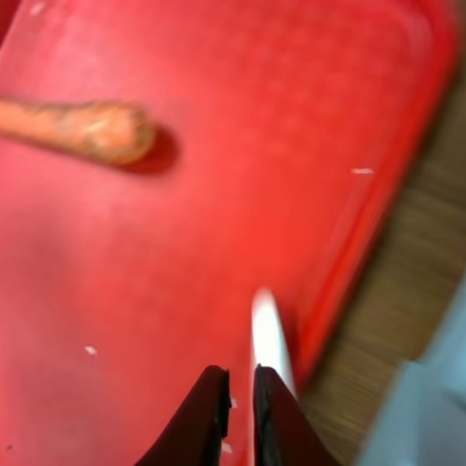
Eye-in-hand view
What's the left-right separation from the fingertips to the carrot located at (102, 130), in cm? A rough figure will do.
left by 8 cm
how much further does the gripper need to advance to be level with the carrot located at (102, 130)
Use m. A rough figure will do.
0.17 m
